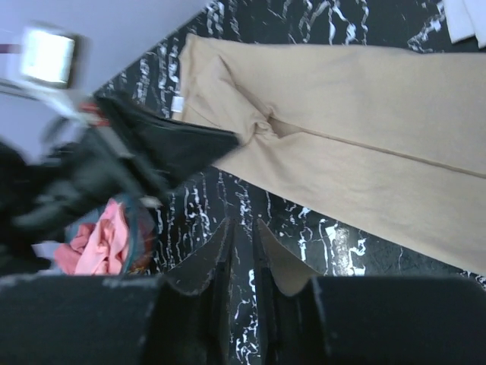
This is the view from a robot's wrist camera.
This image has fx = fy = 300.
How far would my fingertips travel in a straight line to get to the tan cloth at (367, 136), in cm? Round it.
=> roughly 29 cm
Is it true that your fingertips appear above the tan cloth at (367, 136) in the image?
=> no
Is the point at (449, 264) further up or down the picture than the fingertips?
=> down
